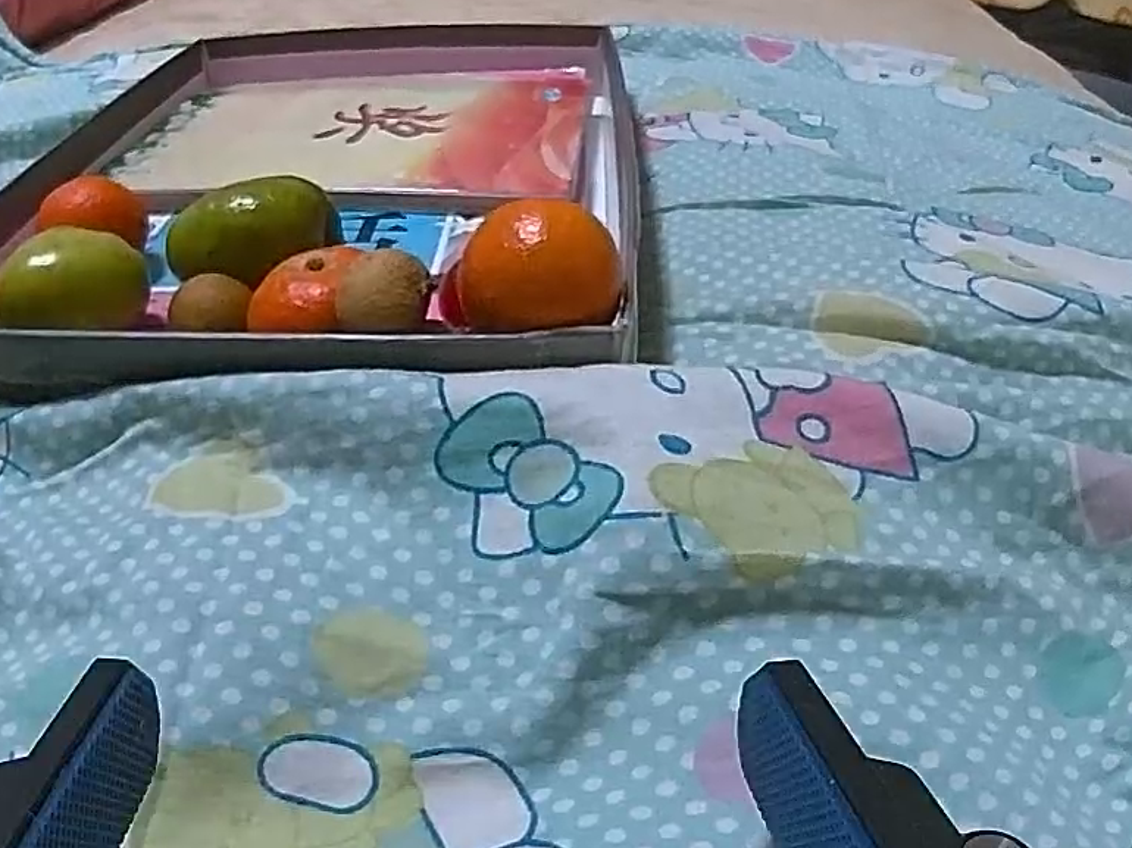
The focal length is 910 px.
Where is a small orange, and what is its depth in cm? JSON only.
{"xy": [543, 265], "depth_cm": 19.9}
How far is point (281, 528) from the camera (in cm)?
19.3
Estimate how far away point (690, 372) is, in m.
0.192
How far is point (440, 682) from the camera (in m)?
0.169
